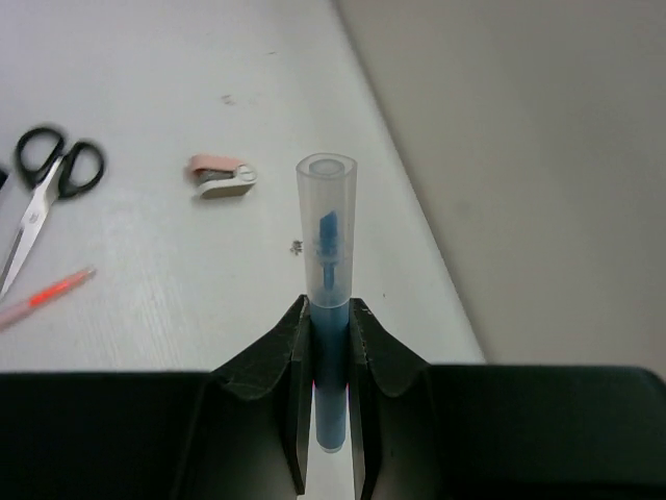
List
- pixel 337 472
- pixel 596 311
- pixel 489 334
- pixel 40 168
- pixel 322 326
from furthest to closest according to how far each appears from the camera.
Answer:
1. pixel 489 334
2. pixel 596 311
3. pixel 337 472
4. pixel 40 168
5. pixel 322 326

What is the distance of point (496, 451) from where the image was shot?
30 millimetres

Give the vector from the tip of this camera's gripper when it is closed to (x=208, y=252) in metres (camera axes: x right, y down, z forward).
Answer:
(-0.118, -0.017, 0.251)

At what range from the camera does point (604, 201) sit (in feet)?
1.513

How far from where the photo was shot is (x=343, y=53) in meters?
0.690

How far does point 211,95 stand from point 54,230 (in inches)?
9.50

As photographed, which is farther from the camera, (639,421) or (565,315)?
(565,315)

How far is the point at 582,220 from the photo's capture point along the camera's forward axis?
48.1cm

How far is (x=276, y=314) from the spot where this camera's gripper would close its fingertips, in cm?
27.8

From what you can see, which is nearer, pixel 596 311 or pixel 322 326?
pixel 322 326

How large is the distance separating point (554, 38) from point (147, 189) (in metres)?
0.486

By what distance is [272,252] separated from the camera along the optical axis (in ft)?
1.461

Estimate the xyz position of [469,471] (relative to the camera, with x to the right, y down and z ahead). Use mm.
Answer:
(10, 16, 29)

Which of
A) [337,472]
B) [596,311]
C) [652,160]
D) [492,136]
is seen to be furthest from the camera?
[492,136]

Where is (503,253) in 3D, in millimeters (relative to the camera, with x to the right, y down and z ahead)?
(238, 7, 560)

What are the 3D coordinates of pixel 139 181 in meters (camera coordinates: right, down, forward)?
(-0.179, -0.063, 0.387)

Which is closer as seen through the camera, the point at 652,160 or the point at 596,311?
the point at 652,160

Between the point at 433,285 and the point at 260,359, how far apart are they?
0.526 metres

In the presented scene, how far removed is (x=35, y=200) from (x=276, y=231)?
222 millimetres

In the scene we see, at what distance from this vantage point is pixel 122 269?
0.346 metres

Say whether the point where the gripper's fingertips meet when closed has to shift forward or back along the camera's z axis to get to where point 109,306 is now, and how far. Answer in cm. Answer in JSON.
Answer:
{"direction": "forward", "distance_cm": 18.1}

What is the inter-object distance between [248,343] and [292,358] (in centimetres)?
31.3

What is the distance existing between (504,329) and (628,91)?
0.323 m

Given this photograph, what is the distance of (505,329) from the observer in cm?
57.2

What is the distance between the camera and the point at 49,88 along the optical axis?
1.213ft

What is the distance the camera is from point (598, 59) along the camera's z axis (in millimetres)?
447

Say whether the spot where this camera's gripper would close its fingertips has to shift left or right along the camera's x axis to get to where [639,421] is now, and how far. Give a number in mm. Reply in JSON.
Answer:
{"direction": "right", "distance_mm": 24}
